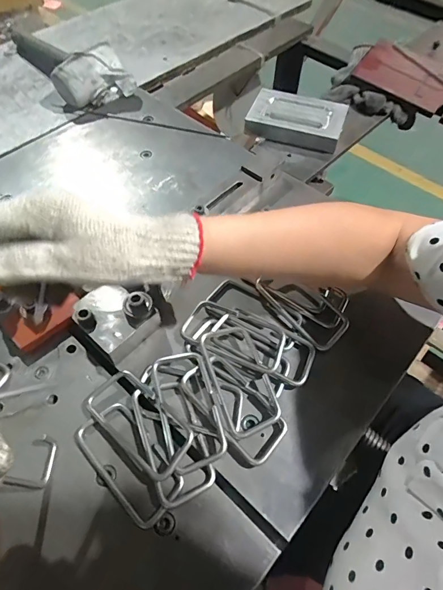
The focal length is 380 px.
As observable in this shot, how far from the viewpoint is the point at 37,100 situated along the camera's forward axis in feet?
2.105

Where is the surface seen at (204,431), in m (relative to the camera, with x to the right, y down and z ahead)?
(-0.016, 0.124, 0.343)

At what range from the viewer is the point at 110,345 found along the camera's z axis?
0.370 metres

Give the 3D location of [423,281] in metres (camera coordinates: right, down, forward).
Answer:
(0.171, -0.012, 0.320)

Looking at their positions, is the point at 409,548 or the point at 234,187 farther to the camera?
the point at 234,187

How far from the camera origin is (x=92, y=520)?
12.17 inches

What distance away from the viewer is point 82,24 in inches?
31.69

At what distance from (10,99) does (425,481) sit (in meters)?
0.790

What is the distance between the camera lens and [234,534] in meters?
0.306

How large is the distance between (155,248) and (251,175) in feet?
0.922

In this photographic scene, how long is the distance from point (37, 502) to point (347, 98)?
718 mm

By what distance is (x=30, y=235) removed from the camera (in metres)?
0.246

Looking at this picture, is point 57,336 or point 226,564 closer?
point 226,564

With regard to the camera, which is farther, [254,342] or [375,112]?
[375,112]

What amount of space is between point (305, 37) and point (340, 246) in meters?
0.739

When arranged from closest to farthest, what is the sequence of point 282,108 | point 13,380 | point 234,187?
1. point 13,380
2. point 234,187
3. point 282,108

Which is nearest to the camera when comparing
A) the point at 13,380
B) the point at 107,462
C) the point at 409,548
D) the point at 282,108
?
the point at 409,548

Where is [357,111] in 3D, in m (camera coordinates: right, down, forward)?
(0.222, -0.301, 0.619)

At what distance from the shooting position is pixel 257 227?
313 millimetres

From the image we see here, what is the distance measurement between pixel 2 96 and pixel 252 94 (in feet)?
1.673

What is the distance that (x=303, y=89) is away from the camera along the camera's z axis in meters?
1.043

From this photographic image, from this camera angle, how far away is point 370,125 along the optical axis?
2.033 ft

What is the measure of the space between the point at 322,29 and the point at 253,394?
1563 millimetres
